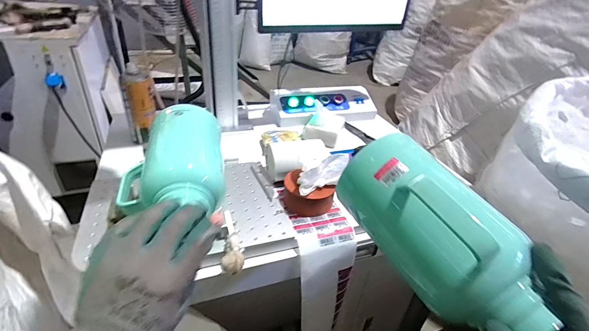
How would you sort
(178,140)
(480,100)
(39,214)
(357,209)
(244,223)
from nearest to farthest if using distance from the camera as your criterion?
(357,209) → (178,140) → (244,223) → (39,214) → (480,100)

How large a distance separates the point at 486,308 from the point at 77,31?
1410mm

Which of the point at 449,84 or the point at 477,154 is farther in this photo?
the point at 449,84

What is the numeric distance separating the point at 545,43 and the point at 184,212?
1049 mm

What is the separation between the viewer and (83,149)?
3.790 feet

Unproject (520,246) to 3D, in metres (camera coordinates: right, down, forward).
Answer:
(0.226, 0.081, 0.312)

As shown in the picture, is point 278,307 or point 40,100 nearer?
point 278,307

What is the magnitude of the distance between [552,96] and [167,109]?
0.694 meters

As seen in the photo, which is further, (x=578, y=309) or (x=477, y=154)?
(x=477, y=154)

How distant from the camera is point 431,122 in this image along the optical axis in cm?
106.0

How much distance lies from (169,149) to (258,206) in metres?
0.189

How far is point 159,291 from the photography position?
0.254 metres

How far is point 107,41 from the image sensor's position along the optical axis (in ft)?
5.245

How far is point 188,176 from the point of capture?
1.505ft

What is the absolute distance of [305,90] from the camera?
37.18 inches

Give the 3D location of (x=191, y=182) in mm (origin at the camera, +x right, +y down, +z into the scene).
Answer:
(-150, 25, 454)

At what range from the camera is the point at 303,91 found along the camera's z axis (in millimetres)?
940

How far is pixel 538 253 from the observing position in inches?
11.37

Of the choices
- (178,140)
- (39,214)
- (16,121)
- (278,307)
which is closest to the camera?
(178,140)

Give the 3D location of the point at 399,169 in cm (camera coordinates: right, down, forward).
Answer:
(12.2, 0.4, 36.1)

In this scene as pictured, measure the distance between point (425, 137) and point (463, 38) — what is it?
1598 millimetres

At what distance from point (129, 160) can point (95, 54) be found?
39.77 inches

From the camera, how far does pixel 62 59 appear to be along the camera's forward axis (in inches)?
40.50
